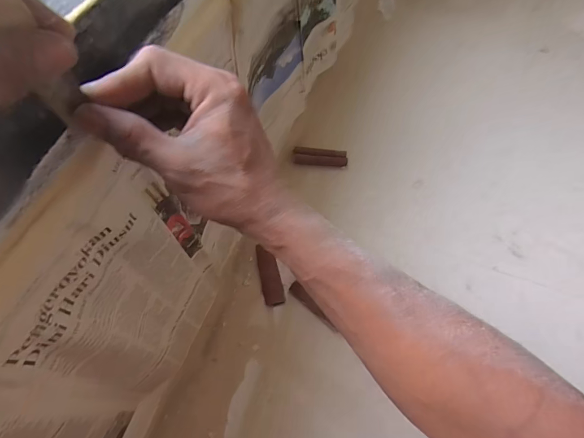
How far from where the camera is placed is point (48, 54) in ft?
0.458

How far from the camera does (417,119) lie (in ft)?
2.453

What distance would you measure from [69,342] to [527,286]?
0.615 m

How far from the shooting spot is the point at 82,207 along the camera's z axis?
223 mm

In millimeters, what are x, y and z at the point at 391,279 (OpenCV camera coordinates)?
(60, 36, 211)

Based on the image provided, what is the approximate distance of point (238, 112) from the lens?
7.54 inches

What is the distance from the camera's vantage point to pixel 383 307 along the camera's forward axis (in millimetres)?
205

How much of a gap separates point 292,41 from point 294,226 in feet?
1.282

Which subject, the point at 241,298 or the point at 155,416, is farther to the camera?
the point at 241,298

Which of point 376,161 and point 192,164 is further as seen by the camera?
point 376,161

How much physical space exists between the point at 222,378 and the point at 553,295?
519mm

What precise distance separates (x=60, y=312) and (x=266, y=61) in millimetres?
372

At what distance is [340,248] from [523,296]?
496mm

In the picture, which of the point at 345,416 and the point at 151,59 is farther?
the point at 345,416

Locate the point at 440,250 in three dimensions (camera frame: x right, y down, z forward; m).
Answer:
(0.251, 0.053, 0.594)

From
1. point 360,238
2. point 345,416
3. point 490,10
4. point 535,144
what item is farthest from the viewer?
point 490,10

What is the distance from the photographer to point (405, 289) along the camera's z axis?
0.690 ft

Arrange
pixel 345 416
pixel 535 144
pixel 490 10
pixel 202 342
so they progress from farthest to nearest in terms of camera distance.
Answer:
1. pixel 490 10
2. pixel 535 144
3. pixel 202 342
4. pixel 345 416

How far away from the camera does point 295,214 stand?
8.14 inches

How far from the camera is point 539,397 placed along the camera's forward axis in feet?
0.613

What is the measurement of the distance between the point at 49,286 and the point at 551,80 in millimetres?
1018

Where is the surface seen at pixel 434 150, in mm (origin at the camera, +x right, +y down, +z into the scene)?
(276, -132, 680)

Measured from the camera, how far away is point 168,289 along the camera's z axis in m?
0.364
